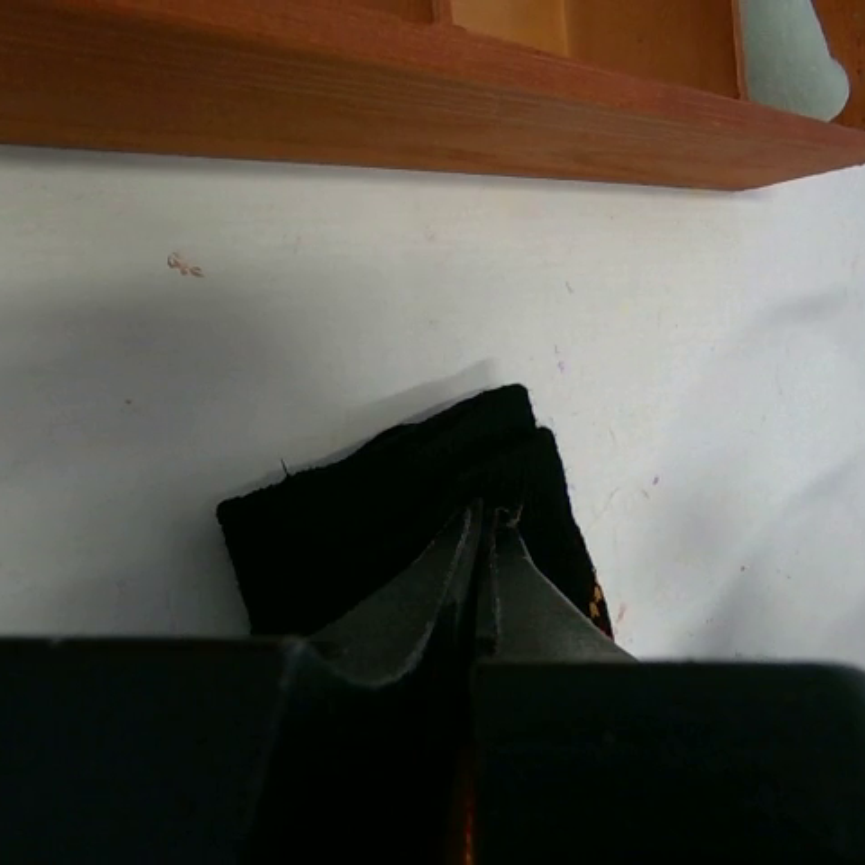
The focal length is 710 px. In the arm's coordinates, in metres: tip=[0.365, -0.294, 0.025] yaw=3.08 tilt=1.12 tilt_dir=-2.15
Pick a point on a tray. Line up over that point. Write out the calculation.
Tray: pixel (388, 109)
Spot straight below the gripper: (441, 516)
Error right in the picture ≈ -0.039 m
Error up in the picture ≈ 0.068 m
Picture right, in the arm's axes = (cos(yaw), sin(yaw)) = (cos(3.08), sin(3.08)) = (-0.998, 0.062)
Picture up, in the arm's axes = (-sin(yaw), cos(yaw)) = (-0.062, -0.998)
Move = error right × picture right + error up × picture up = -0.039 × (-0.998, 0.062) + 0.068 × (-0.062, -0.998) = (0.035, -0.070) m
New position = tip + move = (0.365, -0.294) + (0.035, -0.070) = (0.400, -0.364) m
Length of the move = √(0.035² + (-0.070)²) = 0.078 m
Lined up already (within 0.02 m)? 0.078 ≥ 0.02, so no
